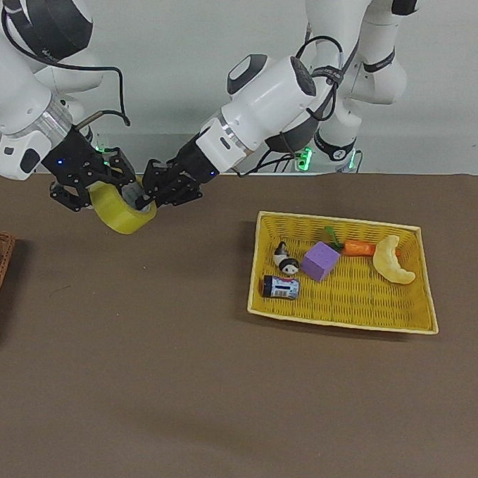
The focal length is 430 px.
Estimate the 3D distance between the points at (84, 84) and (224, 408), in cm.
87.3
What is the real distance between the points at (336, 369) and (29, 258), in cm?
75.8
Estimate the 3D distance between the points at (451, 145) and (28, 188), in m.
1.862
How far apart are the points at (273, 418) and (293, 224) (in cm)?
46.9
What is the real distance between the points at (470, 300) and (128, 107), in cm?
140.7
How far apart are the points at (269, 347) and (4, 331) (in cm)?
58.0
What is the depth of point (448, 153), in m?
2.033
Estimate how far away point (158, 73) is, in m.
1.681
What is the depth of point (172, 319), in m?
0.971
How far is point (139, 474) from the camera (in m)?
0.787
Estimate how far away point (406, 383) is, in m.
0.888
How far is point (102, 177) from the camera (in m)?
0.684
